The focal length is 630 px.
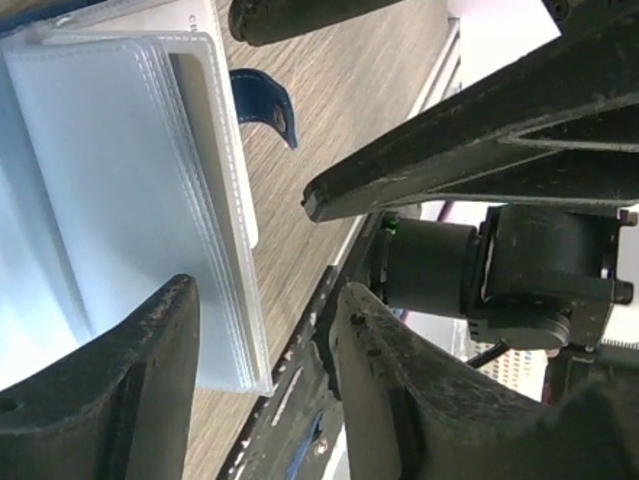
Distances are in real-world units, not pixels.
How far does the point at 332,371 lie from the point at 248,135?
0.573 ft

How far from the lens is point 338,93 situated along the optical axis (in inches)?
13.84

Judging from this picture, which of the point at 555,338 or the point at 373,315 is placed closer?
the point at 373,315

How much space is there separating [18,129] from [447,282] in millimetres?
300

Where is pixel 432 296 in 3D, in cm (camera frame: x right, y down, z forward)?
(7.1, 3.5, 40.3)

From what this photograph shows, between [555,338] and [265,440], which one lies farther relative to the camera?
[555,338]

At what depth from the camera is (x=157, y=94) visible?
126mm

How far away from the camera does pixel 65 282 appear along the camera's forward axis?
0.16 m

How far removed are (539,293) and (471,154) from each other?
0.26 meters

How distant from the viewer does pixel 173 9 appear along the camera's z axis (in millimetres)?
165

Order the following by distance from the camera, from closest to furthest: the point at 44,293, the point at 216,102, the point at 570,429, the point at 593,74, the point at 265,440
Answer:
the point at 570,429, the point at 593,74, the point at 216,102, the point at 44,293, the point at 265,440

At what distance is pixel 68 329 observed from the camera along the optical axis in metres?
0.16

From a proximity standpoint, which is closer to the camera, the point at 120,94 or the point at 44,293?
the point at 120,94

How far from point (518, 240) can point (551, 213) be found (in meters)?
0.03

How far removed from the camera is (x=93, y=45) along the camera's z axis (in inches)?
4.95

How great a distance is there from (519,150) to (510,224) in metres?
0.27

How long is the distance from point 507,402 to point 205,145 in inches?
3.24

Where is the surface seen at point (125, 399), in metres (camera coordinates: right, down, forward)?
(-0.025, 0.020, 0.078)

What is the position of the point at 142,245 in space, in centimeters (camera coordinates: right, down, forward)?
(-4.3, 0.1, 15.0)

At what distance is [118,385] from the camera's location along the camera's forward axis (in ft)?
0.26

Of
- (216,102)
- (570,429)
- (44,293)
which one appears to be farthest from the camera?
(44,293)

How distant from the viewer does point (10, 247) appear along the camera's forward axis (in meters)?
0.14

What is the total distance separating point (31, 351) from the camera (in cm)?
15.1
